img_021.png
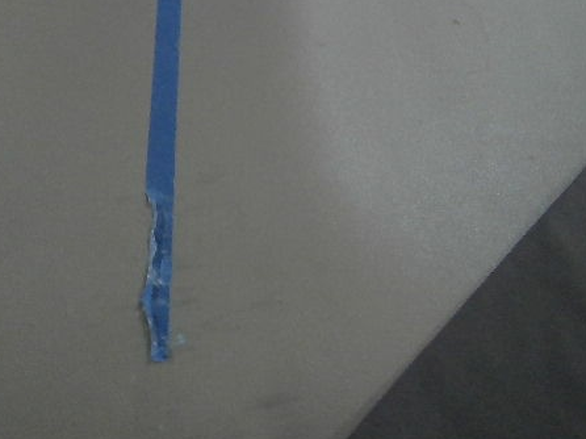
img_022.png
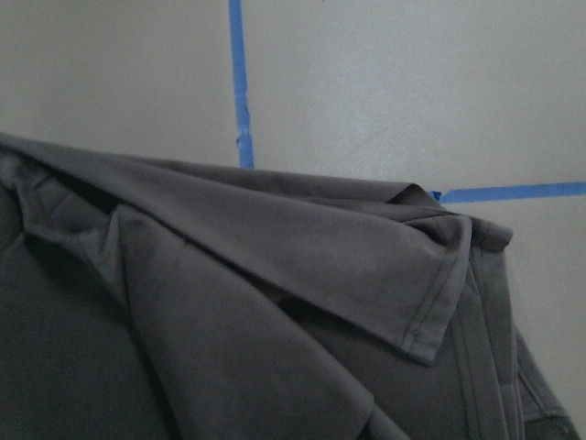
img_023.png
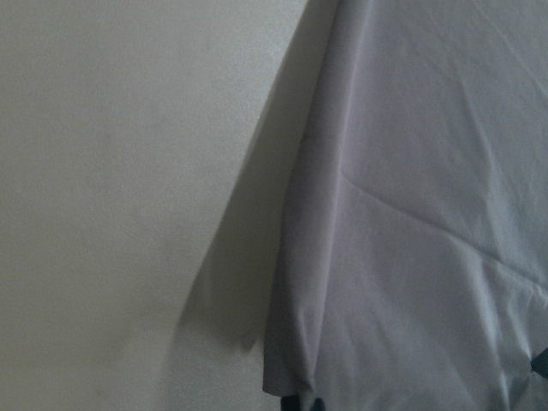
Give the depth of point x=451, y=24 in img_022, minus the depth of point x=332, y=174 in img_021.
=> 12.8cm
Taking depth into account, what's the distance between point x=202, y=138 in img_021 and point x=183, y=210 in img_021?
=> Approximately 3.1cm
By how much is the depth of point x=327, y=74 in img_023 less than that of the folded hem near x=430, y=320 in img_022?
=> 5.0cm
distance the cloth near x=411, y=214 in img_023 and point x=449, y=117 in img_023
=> Approximately 7.4cm
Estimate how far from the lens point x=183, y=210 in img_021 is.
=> Approximately 21.1cm
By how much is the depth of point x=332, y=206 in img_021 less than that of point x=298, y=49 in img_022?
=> 11.9cm
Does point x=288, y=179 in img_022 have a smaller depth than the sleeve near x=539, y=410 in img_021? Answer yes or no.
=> No
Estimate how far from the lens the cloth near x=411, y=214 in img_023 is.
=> Approximately 24.0cm
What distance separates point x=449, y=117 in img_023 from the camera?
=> Approximately 26.1cm
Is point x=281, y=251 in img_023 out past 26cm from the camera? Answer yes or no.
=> No
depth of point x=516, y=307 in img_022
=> Approximately 26.4cm
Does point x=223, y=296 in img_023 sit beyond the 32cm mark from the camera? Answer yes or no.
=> No
